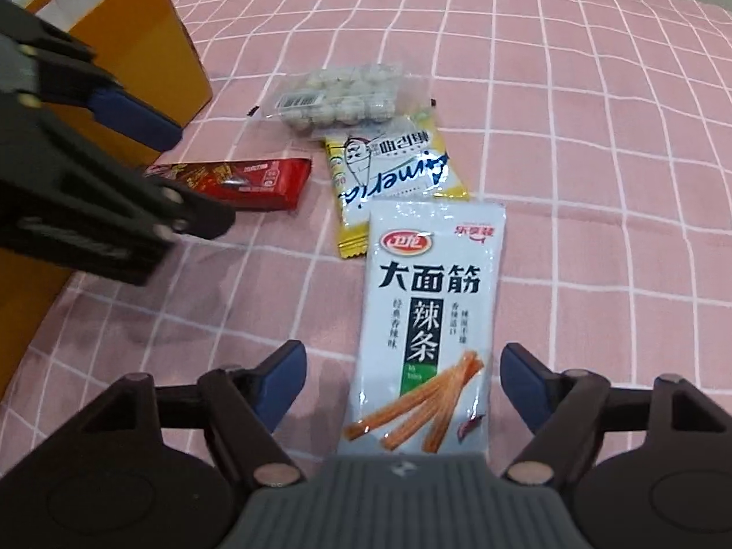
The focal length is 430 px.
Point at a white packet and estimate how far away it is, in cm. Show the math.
Pixel: (422, 378)
Edge pixels: (362, 324), (492, 334)
Size in pixels = √((492 − 362)² + (334 − 324)²) = 130 px
Physical size ≈ 5.4 cm
Distance = focal length × physical size / size in pixels = 430 × 5.4 / 130 = 17.9 cm
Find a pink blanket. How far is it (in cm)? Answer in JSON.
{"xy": [675, 157], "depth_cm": 22.2}
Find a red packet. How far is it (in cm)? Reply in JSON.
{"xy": [252, 185], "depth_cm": 21.0}
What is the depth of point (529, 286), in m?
0.192
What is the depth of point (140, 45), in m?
0.203
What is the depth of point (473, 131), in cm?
24.0
